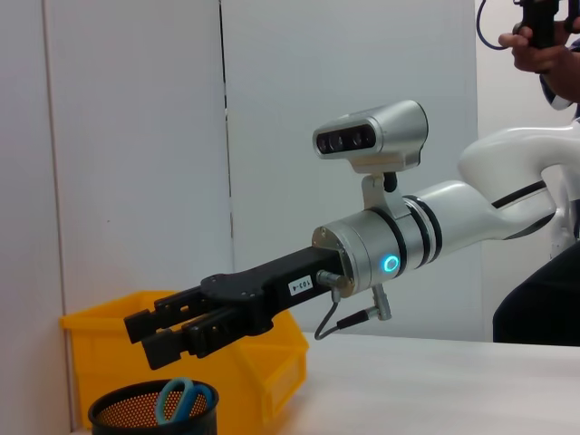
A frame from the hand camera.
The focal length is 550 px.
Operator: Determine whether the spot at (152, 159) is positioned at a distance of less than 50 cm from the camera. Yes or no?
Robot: no
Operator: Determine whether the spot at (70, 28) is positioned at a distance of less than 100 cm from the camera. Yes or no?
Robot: yes
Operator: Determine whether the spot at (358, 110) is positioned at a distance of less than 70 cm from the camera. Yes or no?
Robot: no
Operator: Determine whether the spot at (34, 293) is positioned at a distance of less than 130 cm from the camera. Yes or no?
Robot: yes
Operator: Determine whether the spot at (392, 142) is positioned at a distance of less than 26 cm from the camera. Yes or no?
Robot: no
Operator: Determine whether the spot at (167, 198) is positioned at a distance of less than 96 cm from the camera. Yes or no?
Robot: yes
